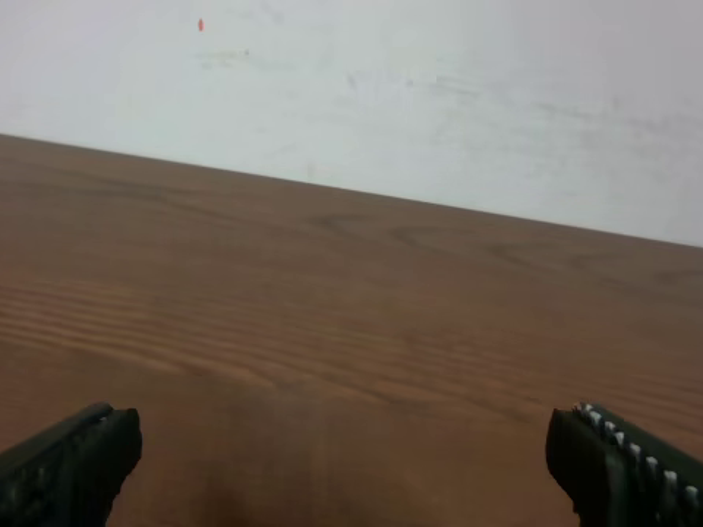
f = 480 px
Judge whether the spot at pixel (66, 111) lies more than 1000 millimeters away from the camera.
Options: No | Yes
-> No
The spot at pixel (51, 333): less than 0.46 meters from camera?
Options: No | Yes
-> Yes
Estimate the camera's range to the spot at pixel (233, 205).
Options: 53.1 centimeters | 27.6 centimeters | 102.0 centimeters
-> 53.1 centimeters
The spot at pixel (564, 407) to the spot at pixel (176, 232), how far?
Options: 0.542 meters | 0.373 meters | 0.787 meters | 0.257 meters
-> 0.373 meters
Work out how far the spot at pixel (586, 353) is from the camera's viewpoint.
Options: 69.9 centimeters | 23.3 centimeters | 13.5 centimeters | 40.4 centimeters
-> 40.4 centimeters
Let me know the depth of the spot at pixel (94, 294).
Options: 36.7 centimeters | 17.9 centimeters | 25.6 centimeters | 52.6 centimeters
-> 36.7 centimeters
